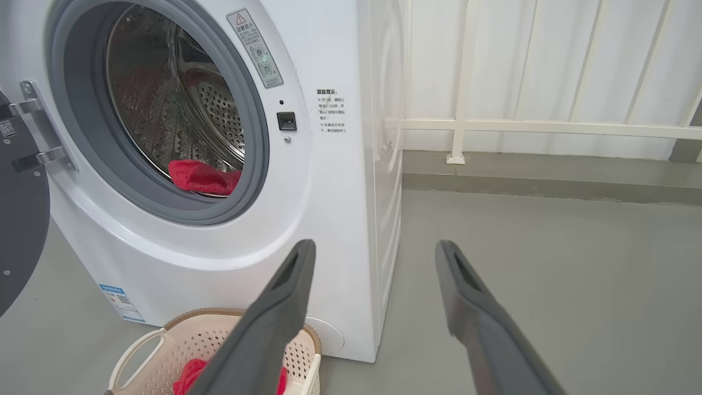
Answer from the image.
pixel <571, 215> depth estimate	39 in
pixel <476, 163> depth	49 in
distance from camera to pixel <368, 114>	14 in
farther target (pixel <122, 178>, pixel <183, 86>)	pixel <183, 86>
pixel <241, 222> camera depth	19 in
